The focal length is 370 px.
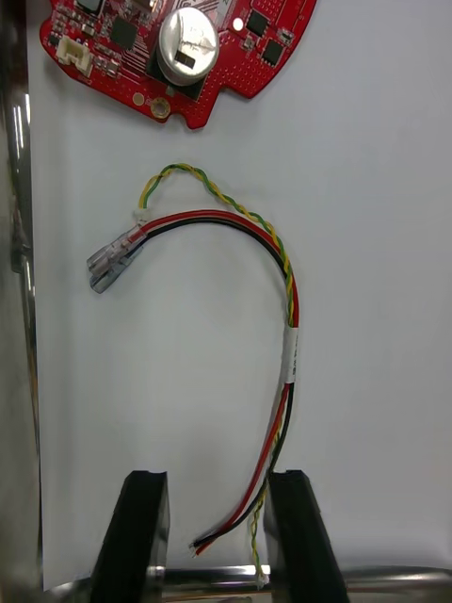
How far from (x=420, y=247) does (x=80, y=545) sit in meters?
0.193

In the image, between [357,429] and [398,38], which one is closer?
[398,38]

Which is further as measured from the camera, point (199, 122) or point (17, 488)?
point (17, 488)

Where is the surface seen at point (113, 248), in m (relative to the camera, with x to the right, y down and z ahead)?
(-0.035, -0.018, 0.126)

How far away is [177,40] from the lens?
0.309ft

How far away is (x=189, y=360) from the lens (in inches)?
5.71

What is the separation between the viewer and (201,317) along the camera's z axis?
0.460 feet

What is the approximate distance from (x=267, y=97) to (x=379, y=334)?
0.099 m

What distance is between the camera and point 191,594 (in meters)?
0.174

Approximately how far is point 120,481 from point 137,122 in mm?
141

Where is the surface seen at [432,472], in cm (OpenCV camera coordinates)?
(10.2, 8.1, 17.4)

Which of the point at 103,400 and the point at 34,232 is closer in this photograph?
the point at 34,232

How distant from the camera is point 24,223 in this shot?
0.123 metres

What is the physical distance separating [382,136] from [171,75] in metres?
0.074

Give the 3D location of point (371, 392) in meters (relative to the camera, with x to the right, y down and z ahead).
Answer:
(0.065, 0.039, 0.158)

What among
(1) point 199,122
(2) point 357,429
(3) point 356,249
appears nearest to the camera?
(1) point 199,122

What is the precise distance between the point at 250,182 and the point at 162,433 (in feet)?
0.344

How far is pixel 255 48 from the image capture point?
0.372 feet

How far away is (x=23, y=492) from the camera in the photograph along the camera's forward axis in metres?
0.147

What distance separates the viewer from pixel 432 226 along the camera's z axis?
13.9 centimetres

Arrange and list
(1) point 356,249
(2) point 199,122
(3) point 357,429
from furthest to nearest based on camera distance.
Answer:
(3) point 357,429 > (1) point 356,249 > (2) point 199,122

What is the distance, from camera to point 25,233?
12.4 centimetres

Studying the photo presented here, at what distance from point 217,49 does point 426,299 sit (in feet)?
0.385
